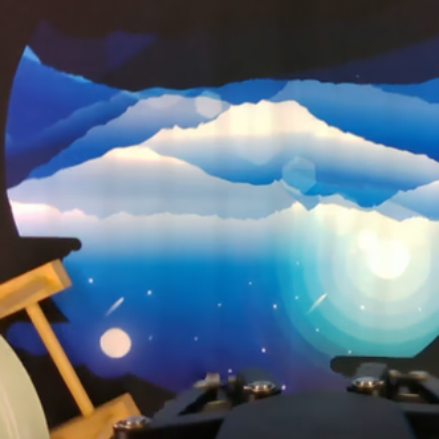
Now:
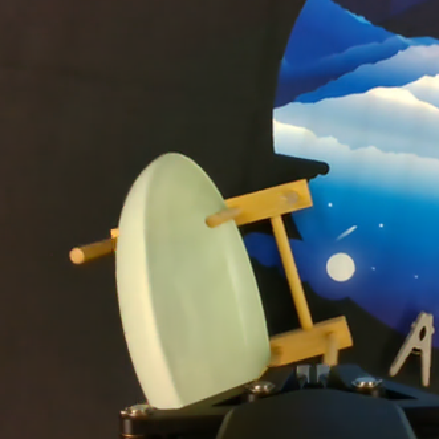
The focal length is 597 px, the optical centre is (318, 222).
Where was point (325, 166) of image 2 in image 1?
[76, 241]
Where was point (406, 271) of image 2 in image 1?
[184, 334]
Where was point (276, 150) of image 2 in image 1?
[20, 233]
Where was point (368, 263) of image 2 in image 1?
[143, 334]
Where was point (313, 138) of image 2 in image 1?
[57, 214]
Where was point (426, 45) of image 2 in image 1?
[156, 97]
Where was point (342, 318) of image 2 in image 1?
[126, 396]
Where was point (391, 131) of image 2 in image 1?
[139, 193]
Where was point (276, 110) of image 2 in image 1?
[10, 191]
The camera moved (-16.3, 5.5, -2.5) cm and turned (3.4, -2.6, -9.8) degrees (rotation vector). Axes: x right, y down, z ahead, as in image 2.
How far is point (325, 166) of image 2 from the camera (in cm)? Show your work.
Same point in image 1: (76, 241)
Lens distortion: small
Without the rotation = (76, 241) rotated by (-3.4, 2.6, 9.8) degrees = (104, 237)
Disparity in x = 104 - 325 = -221 px
Pixels from centre = 104 - 318 = -214 px
Depth = (focal length * move right - pixels from centre * move ahead) / disparity = (597 * (-16.3) - (-214) * (-2.5)) / (-221) = (-9731.1 - 535) / (-221) = -10266.1 / (-221) = 46.5 cm
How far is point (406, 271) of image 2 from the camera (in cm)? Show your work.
Same point in image 1: (184, 334)
Lens distortion: small
Without the rotation = (184, 334) rotated by (-3.4, 2.6, 9.8) degrees = (191, 347)
Disparity in x = 191 - 406 = -215 px
Pixels from centre = 191 - 318 = -127 px
Depth = (focal length * move right - pixels from centre * move ahead) / disparity = (597 * (-16.3) - (-127) * (-2.5)) / (-215) = (-9731.1 - 317.5) / (-215) = -10048.6 / (-215) = 46.7 cm
